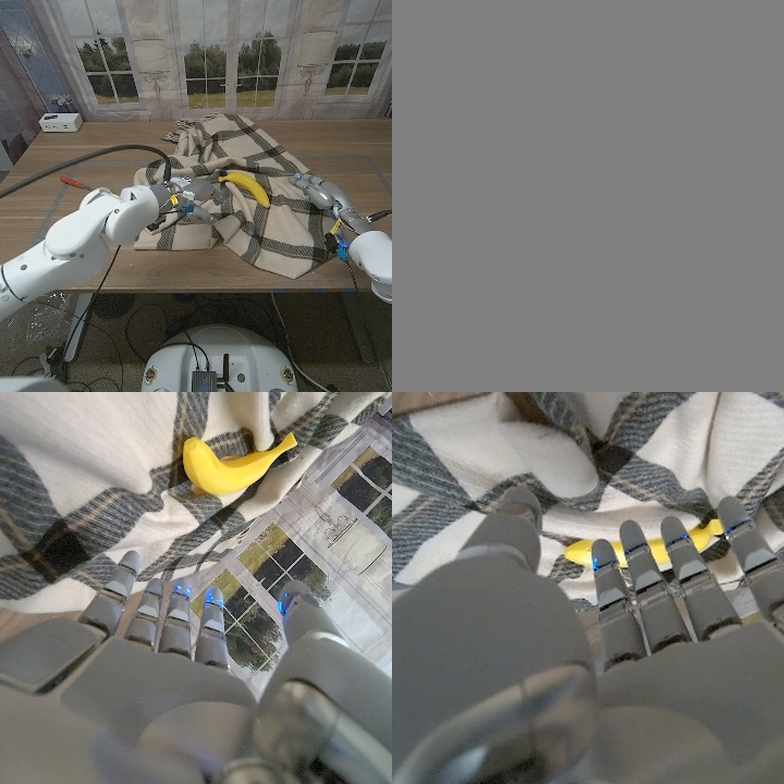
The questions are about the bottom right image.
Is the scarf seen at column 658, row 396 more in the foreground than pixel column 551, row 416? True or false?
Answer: False
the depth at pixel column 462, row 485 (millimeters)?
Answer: Roughly 237 millimeters.
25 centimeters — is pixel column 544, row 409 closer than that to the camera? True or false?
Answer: True
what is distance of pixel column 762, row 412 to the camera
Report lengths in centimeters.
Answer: I'd estimate 18.8 centimeters.
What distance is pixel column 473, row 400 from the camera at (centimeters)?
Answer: 19.9 centimeters.
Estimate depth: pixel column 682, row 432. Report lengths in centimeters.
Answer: Estimated at 22.8 centimeters.
